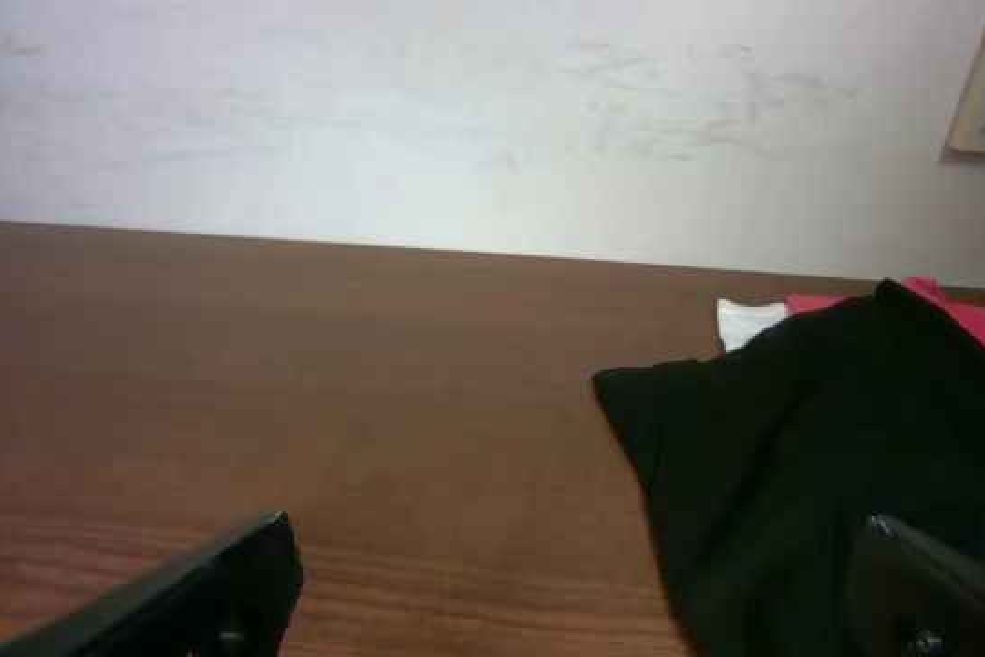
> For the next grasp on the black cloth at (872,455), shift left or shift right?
right
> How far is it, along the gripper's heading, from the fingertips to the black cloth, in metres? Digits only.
0.219
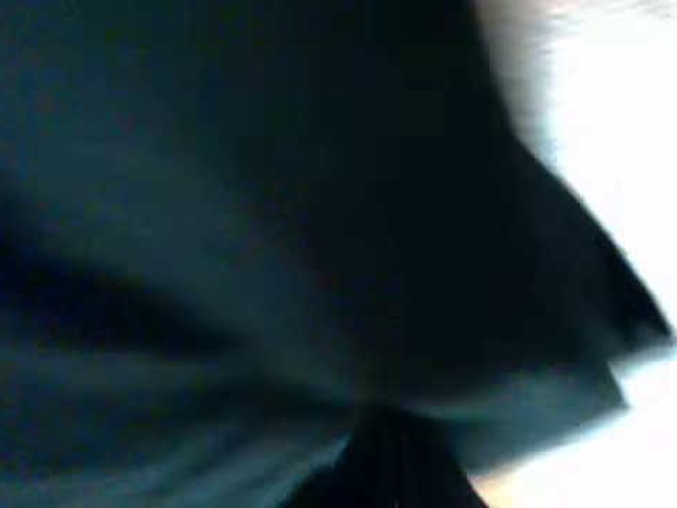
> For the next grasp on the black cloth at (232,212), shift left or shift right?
left
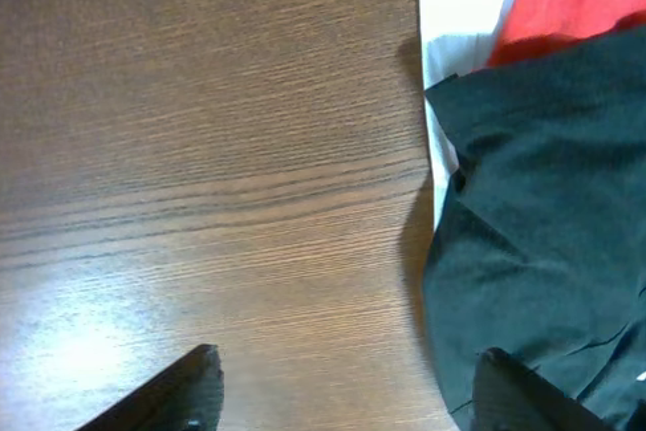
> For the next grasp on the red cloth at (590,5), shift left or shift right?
right
